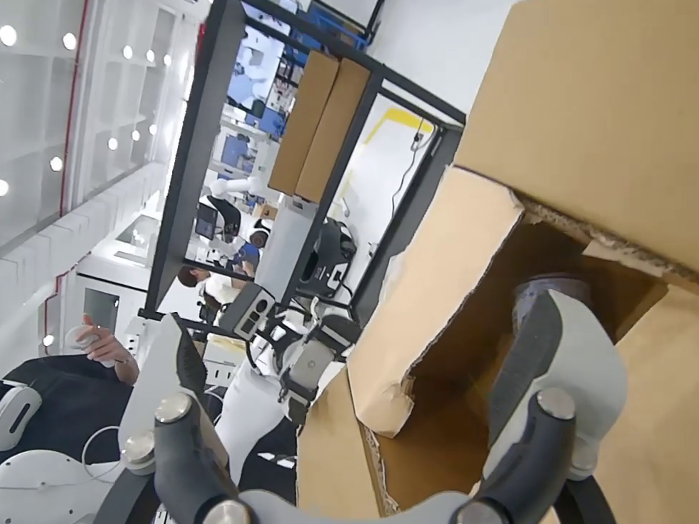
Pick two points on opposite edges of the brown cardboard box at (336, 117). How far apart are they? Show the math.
Physical size: about 29.7 cm
Edges: (307, 199), (356, 63)
Apparent size = sqrt((356 - 307)^2 + (199 - 63)^2) = 145 px
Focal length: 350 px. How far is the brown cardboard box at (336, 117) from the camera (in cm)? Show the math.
Distance from the camera = focal length * physical size / apparent size = 350 * 29.7 / 145 = 71.7 cm
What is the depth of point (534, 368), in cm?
8.0
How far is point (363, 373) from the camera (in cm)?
32.8
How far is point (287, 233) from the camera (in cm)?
84.7
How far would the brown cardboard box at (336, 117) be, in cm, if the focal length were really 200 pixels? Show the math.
Distance from the camera = focal length * physical size / apparent size = 200 * 29.7 / 145 = 41.0 cm
